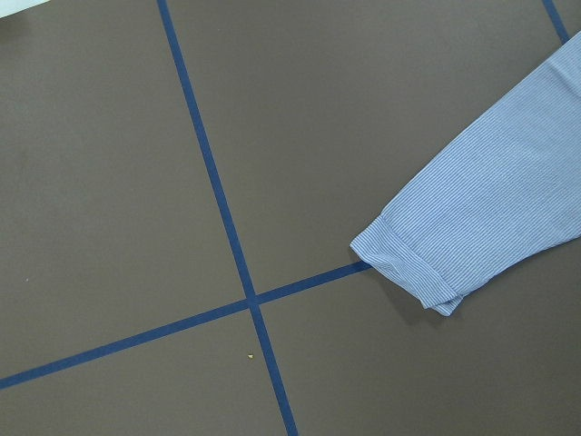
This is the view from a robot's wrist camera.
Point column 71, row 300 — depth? ~43.4 cm
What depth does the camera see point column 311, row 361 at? ~41.4 cm
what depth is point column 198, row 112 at ~45.6 cm
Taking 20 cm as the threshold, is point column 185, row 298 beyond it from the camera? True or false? true
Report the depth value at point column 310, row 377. ~41.2 cm
